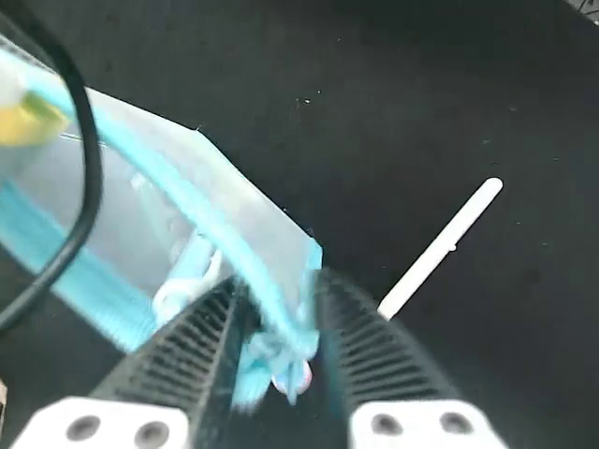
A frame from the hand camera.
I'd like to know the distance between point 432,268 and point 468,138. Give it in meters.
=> about 0.106 meters
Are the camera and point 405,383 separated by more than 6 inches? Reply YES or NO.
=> NO
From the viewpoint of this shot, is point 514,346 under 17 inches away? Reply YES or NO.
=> YES
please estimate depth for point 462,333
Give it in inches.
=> about 12.4 inches
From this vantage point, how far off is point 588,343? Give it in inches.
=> about 12.6 inches
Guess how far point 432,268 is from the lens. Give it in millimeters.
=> about 317 millimeters
